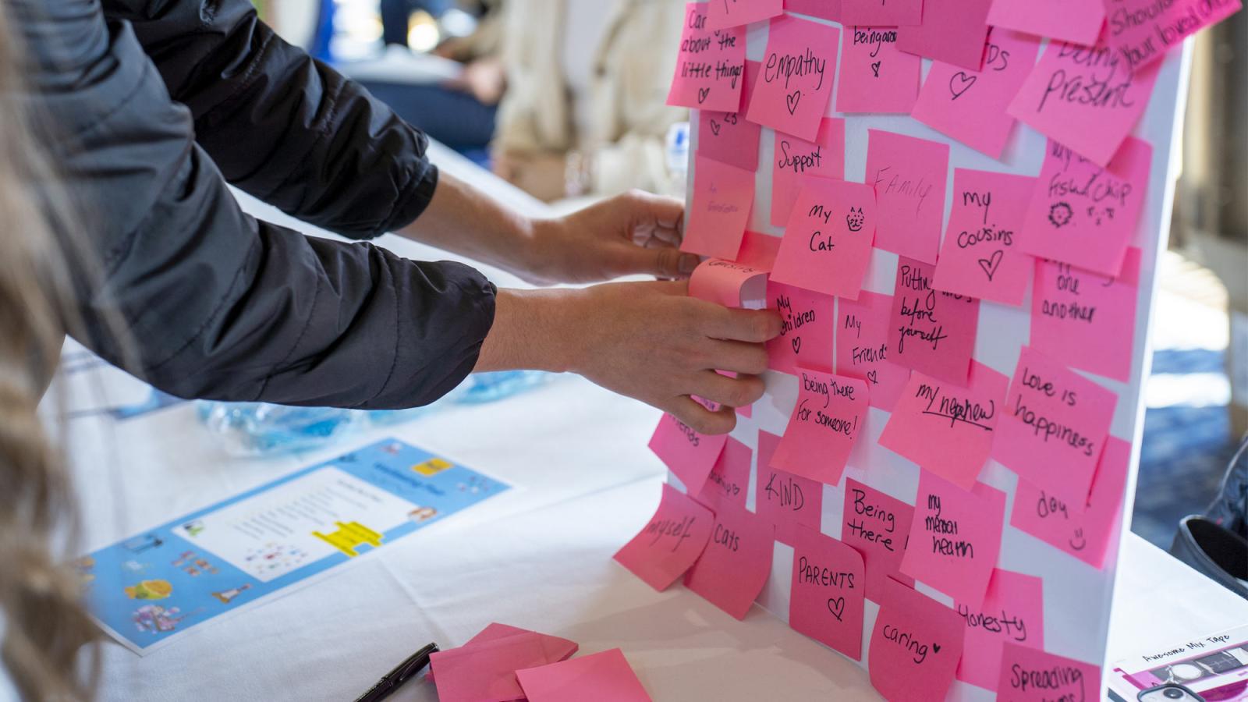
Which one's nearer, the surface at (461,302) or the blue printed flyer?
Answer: The surface at (461,302)
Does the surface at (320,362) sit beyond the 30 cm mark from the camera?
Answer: Yes
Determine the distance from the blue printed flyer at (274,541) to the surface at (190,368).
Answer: 24.3 cm
